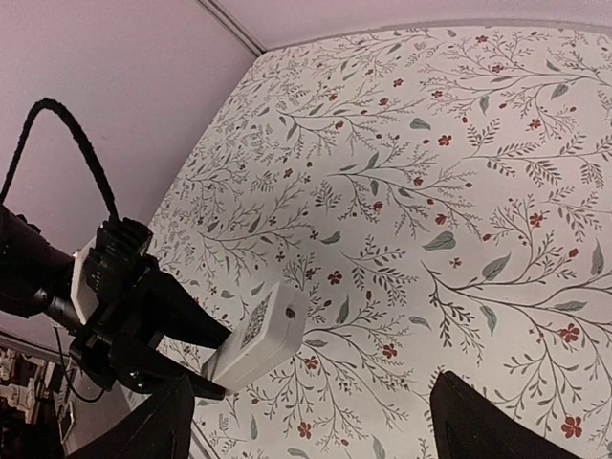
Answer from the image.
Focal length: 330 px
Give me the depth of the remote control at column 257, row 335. From the viewpoint of this photo, the remote control at column 257, row 335 is 0.149 meters away.
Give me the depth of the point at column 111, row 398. From the viewpoint of this photo, the point at column 111, row 398 is 0.540 meters away.
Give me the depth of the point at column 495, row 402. From the viewpoint of this photo, the point at column 495, row 402 is 0.206 meters away.
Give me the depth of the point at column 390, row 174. From the viewpoint of this photo, the point at column 390, row 174 is 0.370 meters away.
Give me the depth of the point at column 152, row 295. From the viewpoint of this photo, the point at column 152, row 295 is 0.210 meters away.
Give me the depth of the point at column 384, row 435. From the viewpoint of this photo, the point at column 384, row 435 is 0.247 meters away.
